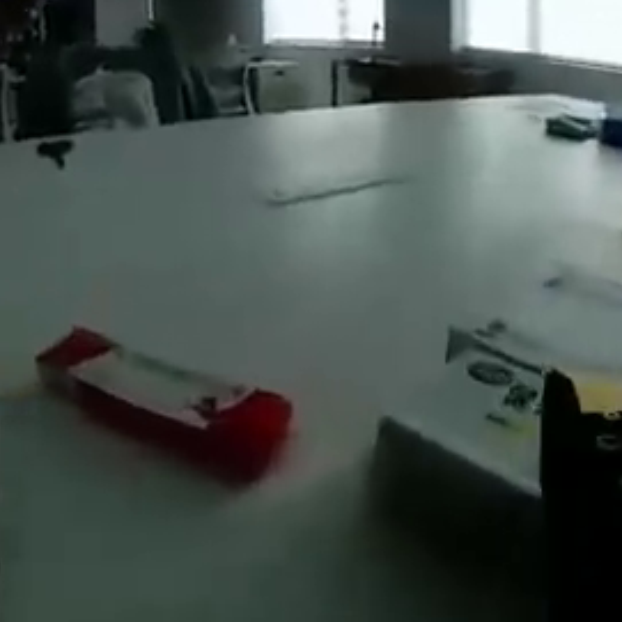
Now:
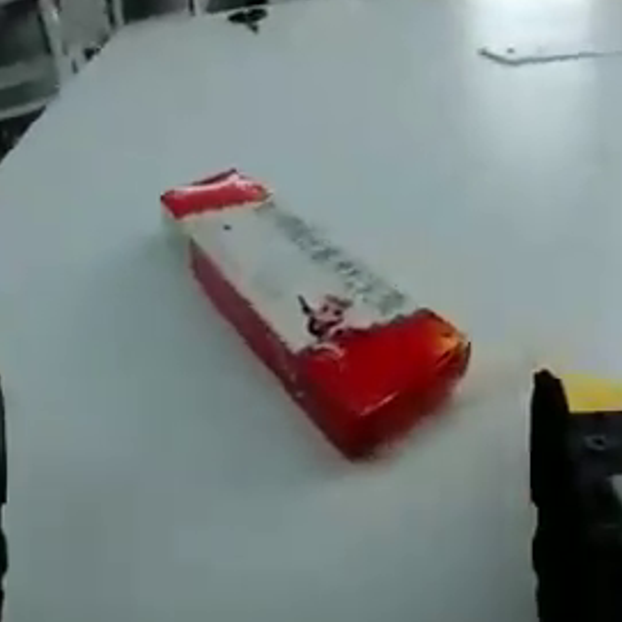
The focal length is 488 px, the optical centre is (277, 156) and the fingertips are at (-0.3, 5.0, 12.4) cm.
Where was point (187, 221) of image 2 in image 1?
[70, 370]
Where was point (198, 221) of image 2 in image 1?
[78, 369]
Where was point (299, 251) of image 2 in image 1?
[160, 375]
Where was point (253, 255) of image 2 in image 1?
[133, 382]
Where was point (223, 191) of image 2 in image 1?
[84, 346]
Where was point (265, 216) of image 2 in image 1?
[124, 357]
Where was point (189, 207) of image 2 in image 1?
[68, 362]
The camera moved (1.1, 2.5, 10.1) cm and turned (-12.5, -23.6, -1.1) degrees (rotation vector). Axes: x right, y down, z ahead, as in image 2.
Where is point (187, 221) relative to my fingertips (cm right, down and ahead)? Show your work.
In image 1: (70, 370)
Lens distortion: too large to triangulate
Depth ≈ 19.4 cm
Right of the camera = (x - centre x) × depth / focal length = (187 - 277) × 19.4 / 488 = -3.6 cm
Down from the camera = (y - centre y) × depth / focal length = (221 - 156) × 19.4 / 488 = 2.6 cm
Offset = (right, down, depth) - fingertips = (-3.6, 2.6, 19.4) - (-0.3, 5.0, 12.4) = (-3.3, -2.4, 7.0) cm
Between the fingers? no
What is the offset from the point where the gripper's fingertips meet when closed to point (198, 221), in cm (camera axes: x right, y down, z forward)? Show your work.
In image 1: (78, 369)
Lens distortion: too large to triangulate
Depth ≈ 19.3 cm
Right of the camera = (x - centre x) × depth / focal length = (198 - 277) × 19.3 / 488 = -3.1 cm
Down from the camera = (y - centre y) × depth / focal length = (221 - 156) × 19.3 / 488 = 2.6 cm
Offset = (right, down, depth) - fingertips = (-3.1, 2.6, 19.3) - (-0.3, 5.0, 12.4) = (-2.8, -2.4, 6.9) cm
Between the fingers? no
